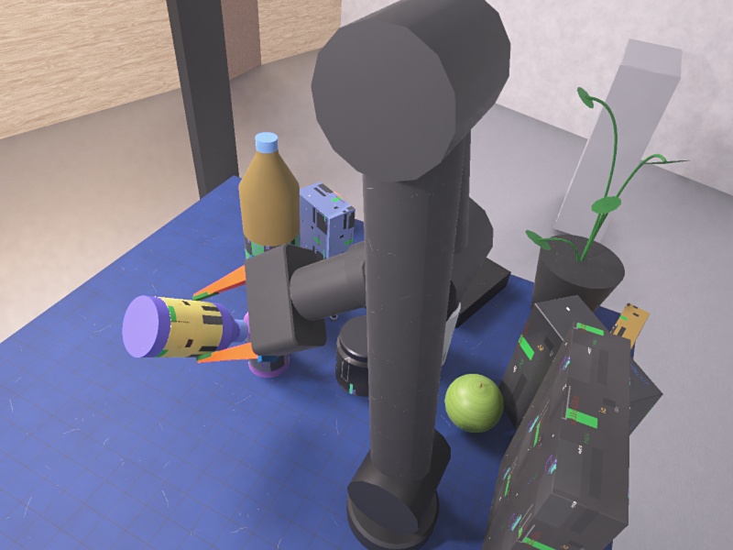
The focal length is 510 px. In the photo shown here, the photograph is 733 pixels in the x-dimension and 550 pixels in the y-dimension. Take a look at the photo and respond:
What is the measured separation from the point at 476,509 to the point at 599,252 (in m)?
0.478

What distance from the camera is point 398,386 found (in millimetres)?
428

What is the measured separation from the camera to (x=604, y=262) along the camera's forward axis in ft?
2.786

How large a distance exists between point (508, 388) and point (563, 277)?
0.678ft

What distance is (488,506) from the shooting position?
2.154 feet

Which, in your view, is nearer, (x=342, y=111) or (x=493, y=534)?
(x=342, y=111)

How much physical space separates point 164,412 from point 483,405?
0.446 m

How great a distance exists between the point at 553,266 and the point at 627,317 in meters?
0.136

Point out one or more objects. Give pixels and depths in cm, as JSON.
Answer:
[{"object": "bottle", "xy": [179, 327], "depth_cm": 56.1}, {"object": "box", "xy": [569, 453], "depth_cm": 40.1}]

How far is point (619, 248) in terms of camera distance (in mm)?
2382

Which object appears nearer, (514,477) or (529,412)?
(514,477)

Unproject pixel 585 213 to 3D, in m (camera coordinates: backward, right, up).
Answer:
(-2.340, 1.007, 0.285)

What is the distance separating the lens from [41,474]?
0.643 meters

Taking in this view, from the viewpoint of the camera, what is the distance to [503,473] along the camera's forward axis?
0.643 meters

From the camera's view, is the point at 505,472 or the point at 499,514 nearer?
the point at 499,514

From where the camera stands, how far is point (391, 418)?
1.510ft

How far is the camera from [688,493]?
150.8cm

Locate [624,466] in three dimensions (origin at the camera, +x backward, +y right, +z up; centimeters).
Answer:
(-39.6, 20.1, -14.9)
